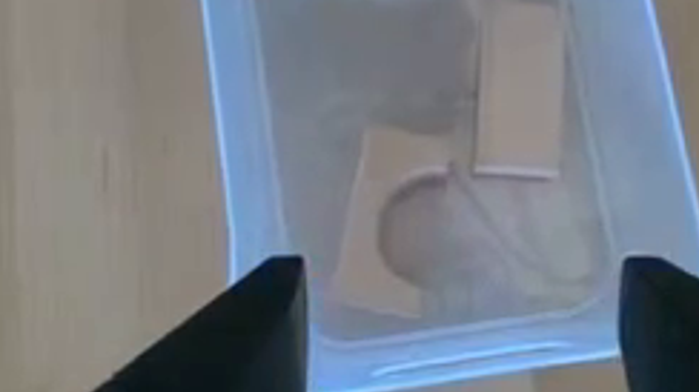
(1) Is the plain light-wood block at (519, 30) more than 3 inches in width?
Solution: No
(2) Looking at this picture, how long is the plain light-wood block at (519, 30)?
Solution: 2.5 inches
